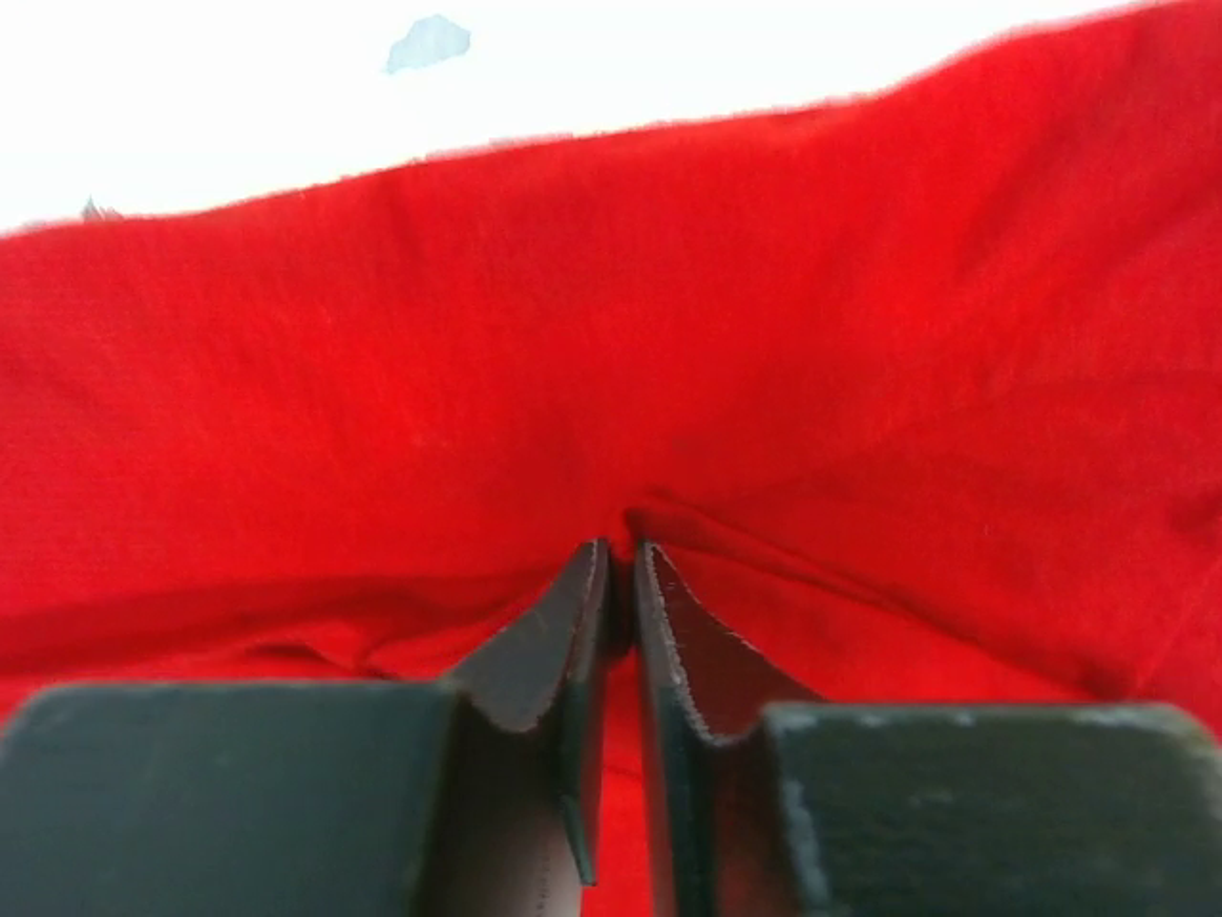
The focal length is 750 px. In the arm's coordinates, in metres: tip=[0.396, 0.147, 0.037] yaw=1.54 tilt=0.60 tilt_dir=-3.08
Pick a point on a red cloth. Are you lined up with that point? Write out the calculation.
Red cloth: pixel (881, 354)
Spot straight below the gripper: (622, 542)
Offset right in the picture ≈ 0.050 m
Offset up in the picture ≈ 0.040 m
Picture right, in the arm's axes = (cos(yaw), sin(yaw)) = (cos(1.54), sin(1.54)) = (0.031, 1.000)
Picture up, in the arm's axes = (-sin(yaw), cos(yaw)) = (-1.000, 0.031)
Move = offset right * picture right + offset up * picture up = 0.050 * (0.031, 1.000) + 0.040 * (-1.000, 0.031) = (-0.038, 0.051) m
New position = tip + move = (0.396, 0.147) + (-0.038, 0.051) = (0.358, 0.198) m
Distance to move = sqrt((-0.038)^2 + 0.051^2) = 0.064 m
Lined up (within 0.02 m)? 0.064 >= 0.02, so no
